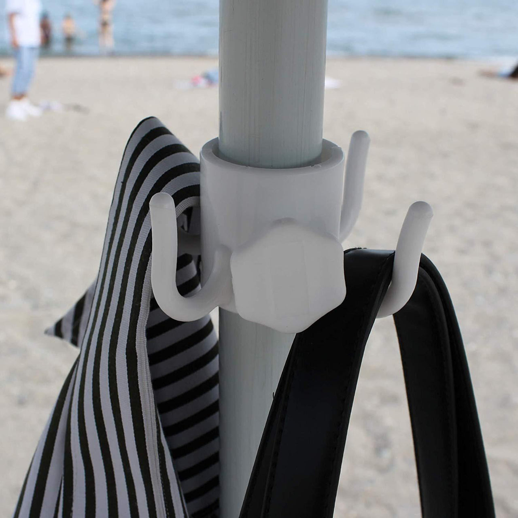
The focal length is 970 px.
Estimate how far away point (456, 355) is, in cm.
39.4
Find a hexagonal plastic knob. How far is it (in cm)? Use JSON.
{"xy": [287, 277], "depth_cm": 33.9}
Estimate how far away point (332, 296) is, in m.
0.34
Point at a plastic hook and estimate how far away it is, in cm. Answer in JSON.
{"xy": [168, 268], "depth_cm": 34.4}
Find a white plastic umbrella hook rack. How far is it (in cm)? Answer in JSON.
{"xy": [276, 240], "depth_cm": 33.3}
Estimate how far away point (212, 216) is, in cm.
36.3
